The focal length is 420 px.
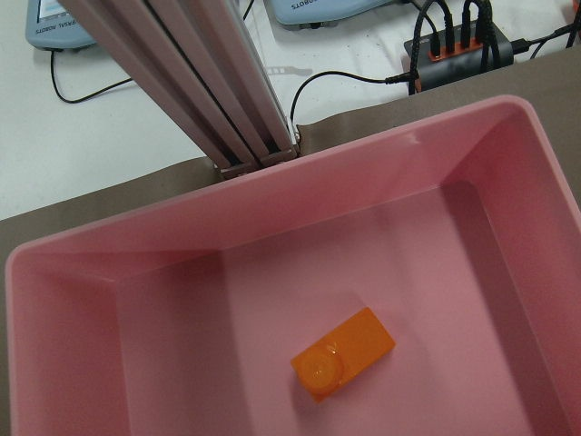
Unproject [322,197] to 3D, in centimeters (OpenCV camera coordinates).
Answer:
(2.2, -1.3, 29.1)

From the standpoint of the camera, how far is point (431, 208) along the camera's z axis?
31.7 centimetres

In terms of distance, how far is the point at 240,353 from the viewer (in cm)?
31.7

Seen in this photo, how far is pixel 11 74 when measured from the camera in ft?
1.95

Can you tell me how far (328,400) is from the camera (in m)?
0.30

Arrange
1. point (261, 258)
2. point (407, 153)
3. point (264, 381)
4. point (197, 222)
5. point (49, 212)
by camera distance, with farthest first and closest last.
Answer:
point (49, 212)
point (261, 258)
point (264, 381)
point (197, 222)
point (407, 153)

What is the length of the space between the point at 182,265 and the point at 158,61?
0.598 ft

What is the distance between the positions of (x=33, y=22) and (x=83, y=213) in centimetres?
35.8

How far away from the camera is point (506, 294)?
29.1 cm

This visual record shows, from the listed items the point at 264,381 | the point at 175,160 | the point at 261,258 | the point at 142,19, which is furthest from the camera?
the point at 175,160

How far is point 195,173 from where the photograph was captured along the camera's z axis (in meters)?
0.37

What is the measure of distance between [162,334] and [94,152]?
0.30 meters

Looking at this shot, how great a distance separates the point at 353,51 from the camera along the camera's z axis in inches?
19.28

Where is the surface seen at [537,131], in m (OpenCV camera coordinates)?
(0.128, -0.044, 0.218)

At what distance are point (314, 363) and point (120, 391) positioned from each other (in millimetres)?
163

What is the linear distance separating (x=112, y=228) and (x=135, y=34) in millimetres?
124

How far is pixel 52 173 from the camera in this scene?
534 millimetres

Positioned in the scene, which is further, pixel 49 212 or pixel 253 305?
pixel 49 212

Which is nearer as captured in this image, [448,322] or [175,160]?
[448,322]

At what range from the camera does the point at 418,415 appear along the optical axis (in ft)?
0.93

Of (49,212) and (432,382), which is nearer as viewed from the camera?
(432,382)

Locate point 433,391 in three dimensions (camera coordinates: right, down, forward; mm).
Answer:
(96, 118, 285)

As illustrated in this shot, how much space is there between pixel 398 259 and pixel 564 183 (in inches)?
5.01
